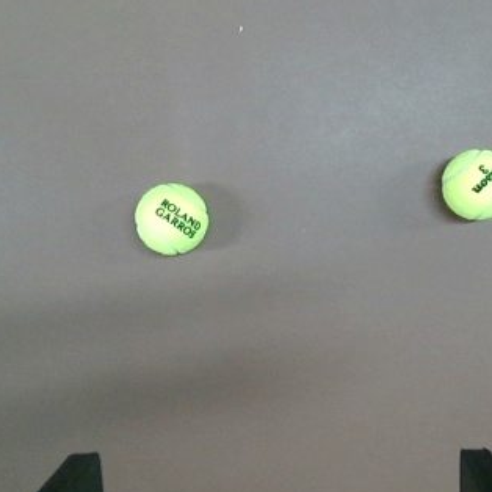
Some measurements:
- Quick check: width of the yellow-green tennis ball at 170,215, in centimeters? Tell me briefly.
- The yellow-green tennis ball at 170,215: about 6.5 cm.
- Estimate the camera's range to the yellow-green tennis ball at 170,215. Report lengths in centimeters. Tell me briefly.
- Looks like 55.4 cm.
